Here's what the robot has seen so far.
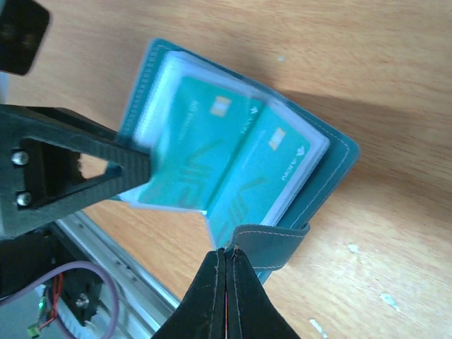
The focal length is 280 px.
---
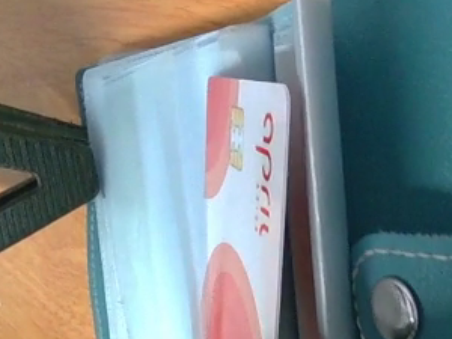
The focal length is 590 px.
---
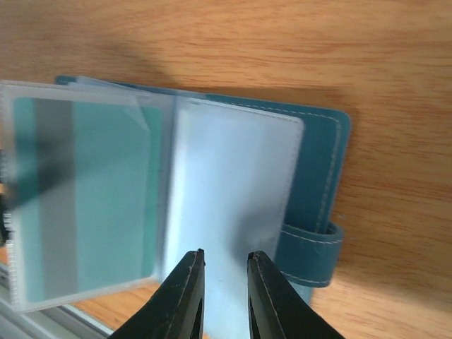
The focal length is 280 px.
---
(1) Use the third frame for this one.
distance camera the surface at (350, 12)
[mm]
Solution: around 95 millimeters
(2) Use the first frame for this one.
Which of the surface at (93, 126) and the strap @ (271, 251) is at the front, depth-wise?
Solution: the strap @ (271, 251)
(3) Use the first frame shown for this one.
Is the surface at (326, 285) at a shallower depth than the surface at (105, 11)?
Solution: yes
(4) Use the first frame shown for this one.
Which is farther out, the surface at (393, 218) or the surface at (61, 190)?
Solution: the surface at (61, 190)
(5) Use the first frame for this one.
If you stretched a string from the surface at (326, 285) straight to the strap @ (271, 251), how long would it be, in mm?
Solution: around 68 millimeters
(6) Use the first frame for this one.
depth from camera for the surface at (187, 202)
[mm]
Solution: around 178 millimeters
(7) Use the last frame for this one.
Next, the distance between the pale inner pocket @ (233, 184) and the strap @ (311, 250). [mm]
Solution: around 36 millimeters
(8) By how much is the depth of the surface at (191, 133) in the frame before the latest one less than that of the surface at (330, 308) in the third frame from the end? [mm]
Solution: 27 millimeters
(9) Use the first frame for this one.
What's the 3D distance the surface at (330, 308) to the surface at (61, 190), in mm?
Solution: around 187 millimeters
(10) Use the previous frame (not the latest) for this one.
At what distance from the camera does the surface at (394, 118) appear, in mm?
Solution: around 95 millimeters
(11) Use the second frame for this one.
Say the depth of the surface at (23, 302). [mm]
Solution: around 235 millimeters
